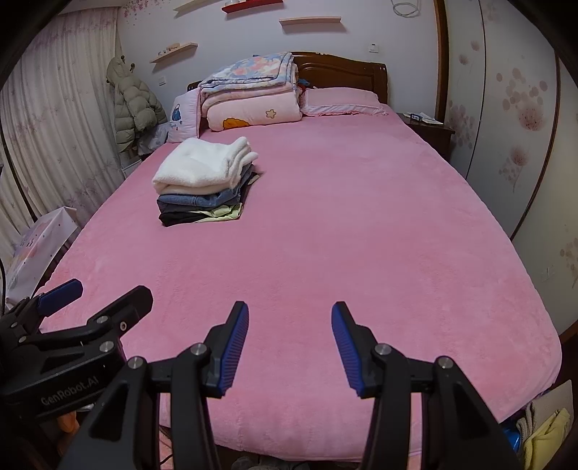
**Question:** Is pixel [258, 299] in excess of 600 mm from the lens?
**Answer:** nope

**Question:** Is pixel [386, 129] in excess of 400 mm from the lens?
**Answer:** yep

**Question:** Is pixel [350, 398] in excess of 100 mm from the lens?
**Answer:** yep

